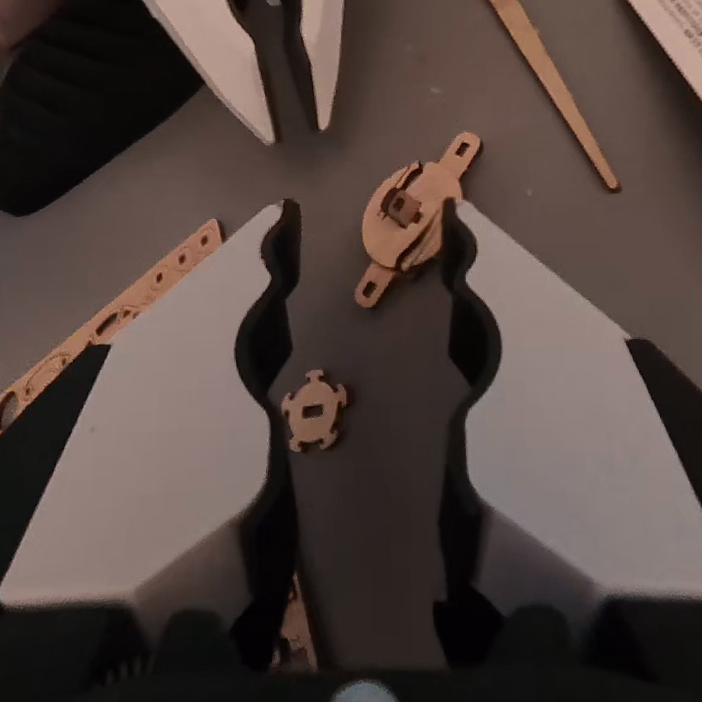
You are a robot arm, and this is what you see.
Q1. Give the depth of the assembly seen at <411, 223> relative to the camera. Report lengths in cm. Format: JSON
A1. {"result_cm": 17.4}

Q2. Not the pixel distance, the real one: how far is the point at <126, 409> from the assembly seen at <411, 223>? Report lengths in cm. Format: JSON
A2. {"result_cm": 10.7}

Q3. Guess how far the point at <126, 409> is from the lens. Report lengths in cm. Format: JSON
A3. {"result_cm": 8.6}

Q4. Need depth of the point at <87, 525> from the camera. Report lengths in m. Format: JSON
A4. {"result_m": 0.073}

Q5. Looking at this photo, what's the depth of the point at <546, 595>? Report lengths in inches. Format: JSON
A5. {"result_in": 2.8}

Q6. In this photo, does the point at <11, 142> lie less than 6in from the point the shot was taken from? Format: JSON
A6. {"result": false}

